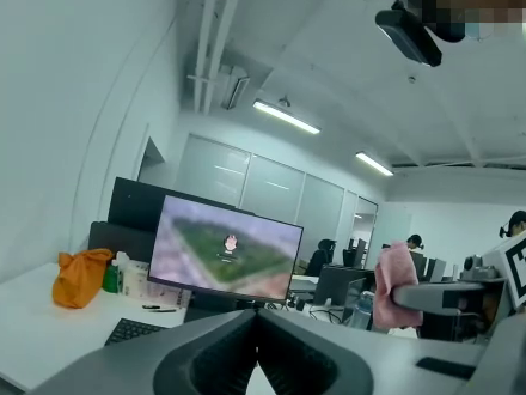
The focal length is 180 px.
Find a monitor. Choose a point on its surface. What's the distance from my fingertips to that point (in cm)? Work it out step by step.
Where the fingertips would meet: at (266, 305), depth ≈ 11.0 cm
Monitor: at (227, 253), depth ≈ 64.2 cm
Forward = object depth - fingertip depth = 64.2 - 11.0 = 53.2 cm
Right of the fingertips ≈ -10.3 cm
Down from the fingertips ≈ 5.6 cm
Straight-line distance = √(forward² + right² + down²) = √(53.2² + (-10.3)² + 5.6²) = 54.5 cm
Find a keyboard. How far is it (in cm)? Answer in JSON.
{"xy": [127, 329], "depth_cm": 41.5}
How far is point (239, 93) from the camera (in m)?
2.60
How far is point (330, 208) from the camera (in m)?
3.84
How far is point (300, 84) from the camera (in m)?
2.62
